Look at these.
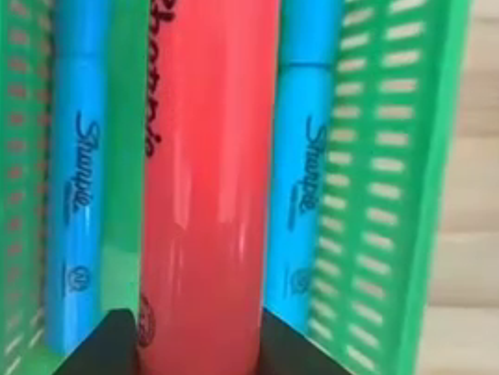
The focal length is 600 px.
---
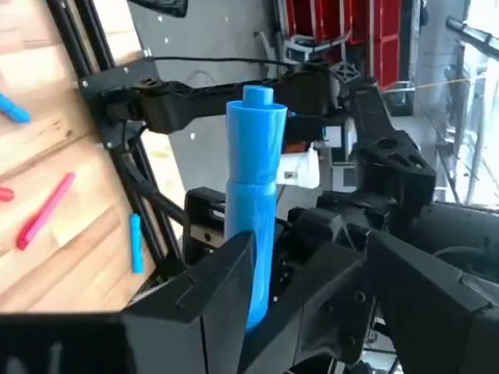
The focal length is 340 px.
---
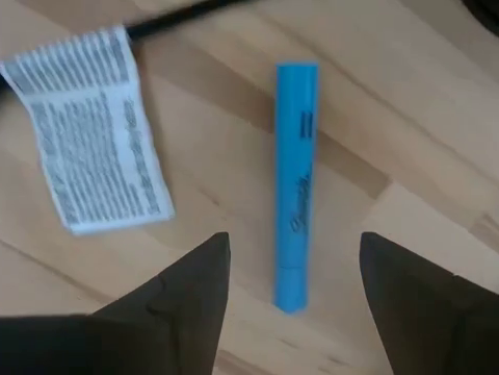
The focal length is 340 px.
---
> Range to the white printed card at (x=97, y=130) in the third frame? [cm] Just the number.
15
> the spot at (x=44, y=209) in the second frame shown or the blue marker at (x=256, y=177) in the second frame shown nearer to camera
blue marker at (x=256, y=177) in the second frame shown
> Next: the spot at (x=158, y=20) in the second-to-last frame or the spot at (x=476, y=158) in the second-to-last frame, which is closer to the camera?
spot at (x=158, y=20) in the second-to-last frame
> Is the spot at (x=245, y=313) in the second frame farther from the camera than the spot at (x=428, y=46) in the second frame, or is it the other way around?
spot at (x=428, y=46) in the second frame
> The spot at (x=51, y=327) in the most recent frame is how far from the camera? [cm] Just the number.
3
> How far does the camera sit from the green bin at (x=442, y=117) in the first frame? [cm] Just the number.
16
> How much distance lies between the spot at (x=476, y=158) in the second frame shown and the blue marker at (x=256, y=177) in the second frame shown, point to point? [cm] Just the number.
509
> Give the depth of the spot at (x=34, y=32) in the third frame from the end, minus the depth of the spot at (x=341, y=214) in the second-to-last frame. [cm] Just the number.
-5
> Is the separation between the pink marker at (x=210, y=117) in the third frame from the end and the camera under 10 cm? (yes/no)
yes
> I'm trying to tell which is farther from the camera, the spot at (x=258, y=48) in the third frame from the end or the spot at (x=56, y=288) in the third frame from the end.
spot at (x=56, y=288) in the third frame from the end
